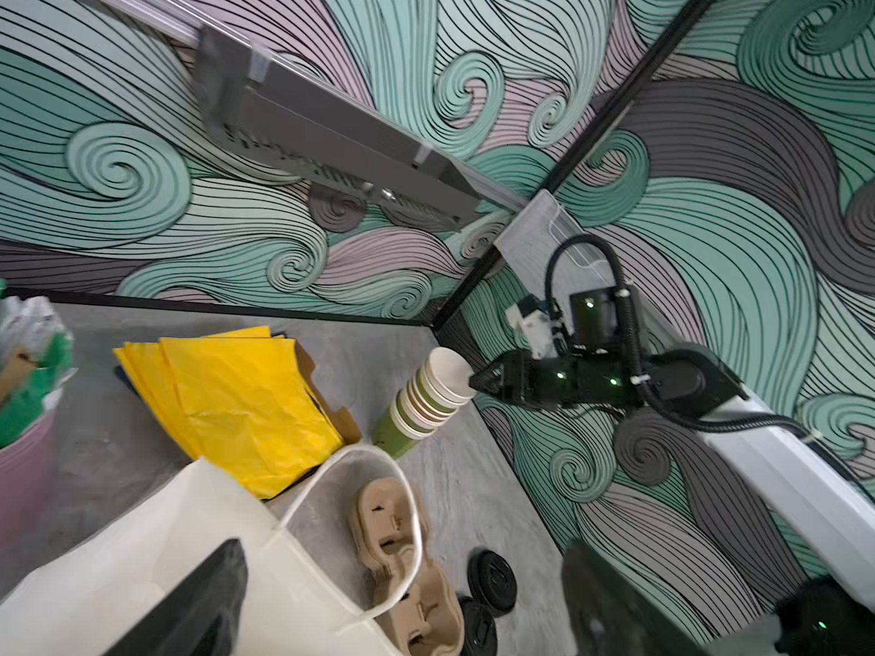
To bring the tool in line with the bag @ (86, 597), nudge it left.
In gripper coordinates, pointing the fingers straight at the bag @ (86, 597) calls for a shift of 15.4 cm to the left and 9.8 cm down.
